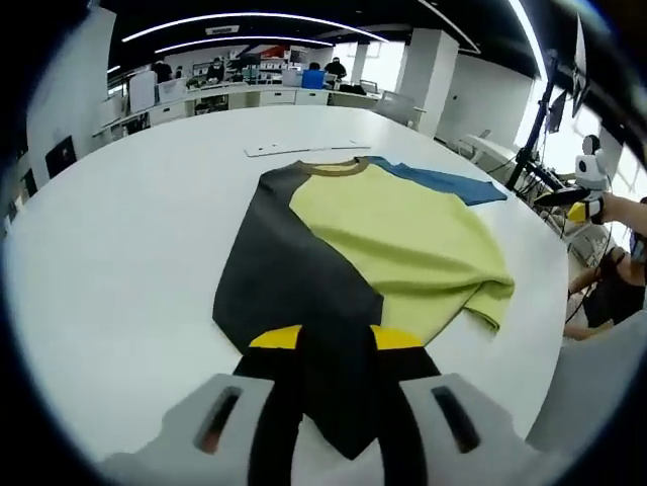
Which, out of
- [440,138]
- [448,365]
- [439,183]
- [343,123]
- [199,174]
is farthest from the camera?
[440,138]

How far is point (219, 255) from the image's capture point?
0.188 m

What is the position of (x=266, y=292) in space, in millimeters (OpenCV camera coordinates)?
(-55, 45, 163)

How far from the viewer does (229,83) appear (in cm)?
384.5

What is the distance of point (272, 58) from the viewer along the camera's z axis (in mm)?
4061

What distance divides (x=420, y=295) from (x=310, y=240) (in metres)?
0.118

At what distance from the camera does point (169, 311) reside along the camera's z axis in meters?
0.133

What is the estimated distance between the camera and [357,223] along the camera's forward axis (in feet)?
0.794

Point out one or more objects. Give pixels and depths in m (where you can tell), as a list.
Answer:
- tan collar [329,167]: 0.349 m
- white round bench [121,233]
- thin white flat strip [303,149]: 0.414 m

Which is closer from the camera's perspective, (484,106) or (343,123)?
(343,123)

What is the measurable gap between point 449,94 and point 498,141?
1.549m

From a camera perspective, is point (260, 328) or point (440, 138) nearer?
point (260, 328)

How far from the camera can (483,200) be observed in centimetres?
39.1

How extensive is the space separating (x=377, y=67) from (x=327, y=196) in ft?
19.482

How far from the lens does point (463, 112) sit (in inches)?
137.28

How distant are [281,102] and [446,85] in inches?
138.57

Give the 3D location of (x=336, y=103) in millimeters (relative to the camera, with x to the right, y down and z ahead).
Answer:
(26, -1689, 2334)

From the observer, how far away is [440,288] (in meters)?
0.181
